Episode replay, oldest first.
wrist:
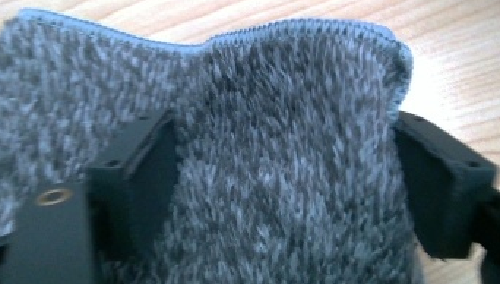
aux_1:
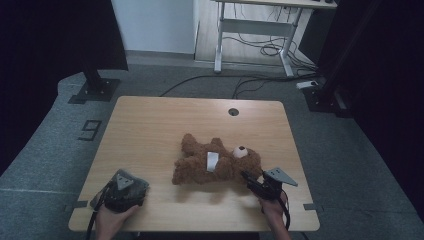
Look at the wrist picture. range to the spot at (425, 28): 0.127 m
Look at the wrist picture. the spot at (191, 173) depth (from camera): 0.093 m
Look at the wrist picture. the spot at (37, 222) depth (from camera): 0.064 m
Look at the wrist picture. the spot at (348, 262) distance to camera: 0.078 m
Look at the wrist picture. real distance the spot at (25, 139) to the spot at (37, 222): 0.045 m
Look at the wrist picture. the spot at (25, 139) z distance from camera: 0.096 m
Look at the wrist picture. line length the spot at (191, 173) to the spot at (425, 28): 0.110 m
